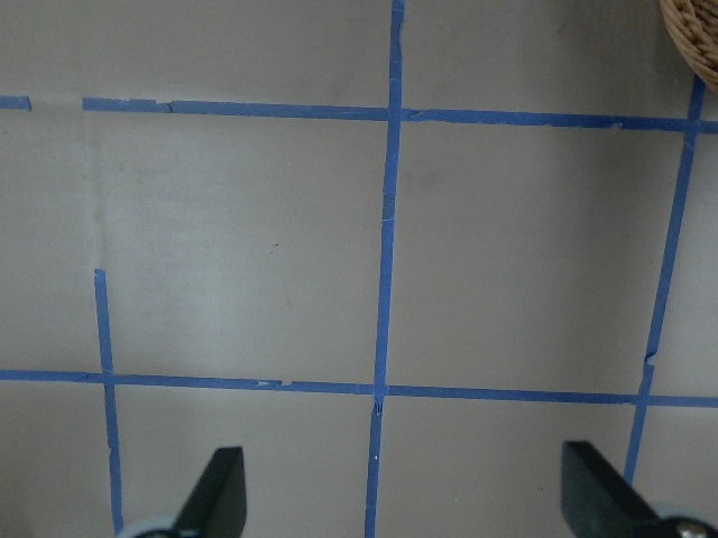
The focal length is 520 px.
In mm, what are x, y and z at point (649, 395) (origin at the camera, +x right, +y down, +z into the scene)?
(258, 113, 466)

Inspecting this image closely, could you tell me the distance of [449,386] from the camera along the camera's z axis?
46.8cm

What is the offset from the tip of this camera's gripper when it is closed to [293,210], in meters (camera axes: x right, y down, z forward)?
(-0.068, -0.106, 0.272)

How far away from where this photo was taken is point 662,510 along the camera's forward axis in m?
0.496

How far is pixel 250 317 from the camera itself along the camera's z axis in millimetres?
455

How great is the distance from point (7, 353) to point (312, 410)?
28.0 cm

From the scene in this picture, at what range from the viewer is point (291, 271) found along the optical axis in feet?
1.459

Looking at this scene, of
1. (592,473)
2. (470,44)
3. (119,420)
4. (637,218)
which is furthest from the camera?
(119,420)

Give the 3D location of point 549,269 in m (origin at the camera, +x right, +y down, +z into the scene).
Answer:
(0.158, 0.000, 0.440)

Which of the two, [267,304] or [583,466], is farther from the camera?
[267,304]

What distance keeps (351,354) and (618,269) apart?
0.239m

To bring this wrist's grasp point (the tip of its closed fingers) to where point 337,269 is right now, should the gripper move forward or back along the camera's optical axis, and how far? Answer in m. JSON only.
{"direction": "forward", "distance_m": 0.283}

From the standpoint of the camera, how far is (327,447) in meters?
0.485

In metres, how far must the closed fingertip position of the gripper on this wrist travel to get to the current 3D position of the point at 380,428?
0.331

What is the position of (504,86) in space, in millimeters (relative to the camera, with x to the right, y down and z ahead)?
(111, -142, 406)

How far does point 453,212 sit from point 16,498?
19.66 inches

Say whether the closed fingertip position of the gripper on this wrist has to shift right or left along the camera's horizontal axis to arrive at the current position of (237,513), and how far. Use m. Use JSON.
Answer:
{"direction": "left", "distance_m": 0.045}

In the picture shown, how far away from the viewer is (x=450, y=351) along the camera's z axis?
0.460 m

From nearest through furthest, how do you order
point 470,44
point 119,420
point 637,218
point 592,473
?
point 592,473
point 470,44
point 637,218
point 119,420

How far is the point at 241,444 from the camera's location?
486 millimetres

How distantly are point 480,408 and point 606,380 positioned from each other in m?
0.114

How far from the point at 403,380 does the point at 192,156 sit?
0.263 m

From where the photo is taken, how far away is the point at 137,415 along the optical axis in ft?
1.577

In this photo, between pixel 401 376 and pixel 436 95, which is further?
pixel 401 376

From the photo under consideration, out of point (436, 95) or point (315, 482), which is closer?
point (436, 95)

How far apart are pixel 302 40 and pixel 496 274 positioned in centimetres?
24.4

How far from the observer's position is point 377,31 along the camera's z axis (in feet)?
1.306
